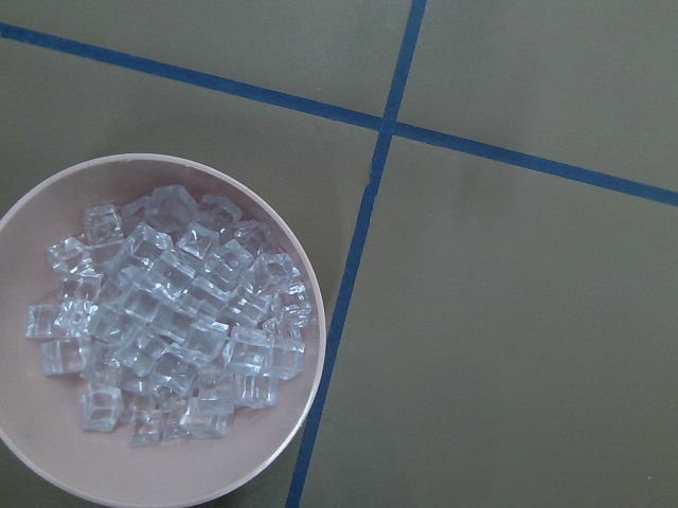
Give the depth of the spot at pixel [598, 142] relative to the camera.
(1) 0.22 metres
(2) 0.36 metres

2

The spot at pixel [320, 366] — depth?
(1) 0.56 metres
(2) 0.28 metres
(3) 0.14 metres

2

How far into the scene is the spot at pixel [326, 17], counting from the camera?
(1) 0.11 metres
(2) 0.36 metres
(3) 0.20 metres

2

Estimate how far from the lens the spot at pixel [192, 101] is.
(1) 0.59 metres
(2) 0.36 metres
(3) 0.96 metres

2

Range to the spot at pixel [69, 76]?
(1) 0.64 metres
(2) 0.36 metres

2

